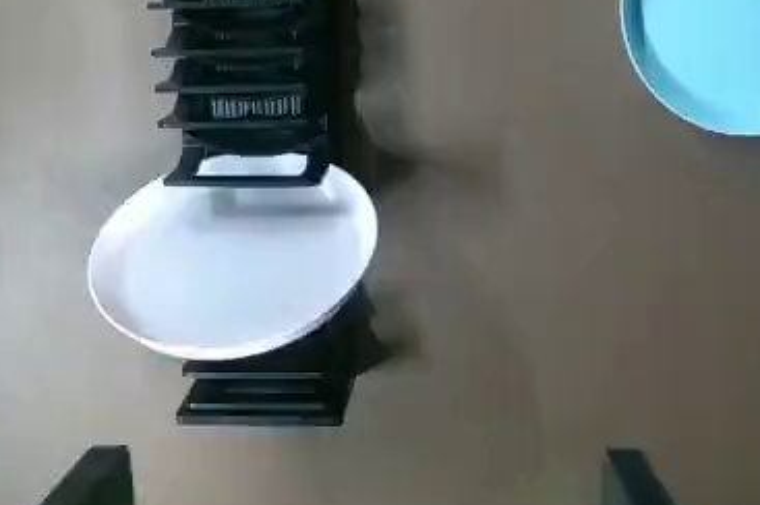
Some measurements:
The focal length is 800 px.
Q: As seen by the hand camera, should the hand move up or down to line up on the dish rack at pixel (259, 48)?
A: Up.
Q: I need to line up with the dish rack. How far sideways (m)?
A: Left 0.099 meters.
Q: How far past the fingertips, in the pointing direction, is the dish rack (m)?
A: 0.398 meters.
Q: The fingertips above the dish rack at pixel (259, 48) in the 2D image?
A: No.
